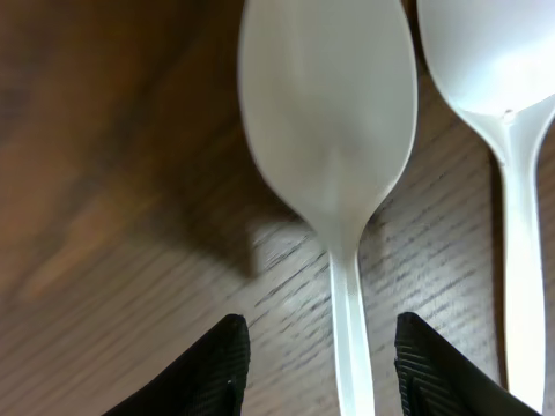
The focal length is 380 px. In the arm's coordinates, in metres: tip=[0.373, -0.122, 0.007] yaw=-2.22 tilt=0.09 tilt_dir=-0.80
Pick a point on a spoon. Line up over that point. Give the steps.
Spoon: pixel (327, 69)
Going straight down, the gripper lands at: (314, 302)
Offset right in the picture ≈ 0.003 m
Offset up in the picture ≈ 0.065 m
Picture right, in the arm's axes = (cos(yaw), sin(yaw)) = (cos(-2.22), sin(-2.22)) = (-0.605, -0.797)
Picture up, in the arm's axes = (-sin(yaw), cos(yaw)) = (0.797, -0.605)
Move = offset right × picture right + offset up × picture up = 0.003 × (-0.605, -0.797) + 0.065 × (0.797, -0.605) = (0.050, -0.042) m
New position = tip + move = (0.373, -0.122) + (0.050, -0.042) = (0.423, -0.164) m
Length of the move = √(0.050² + (-0.042)²) = 0.065 m
Already lined up (within 0.02 m)? 0.065 ≥ 0.02, so no
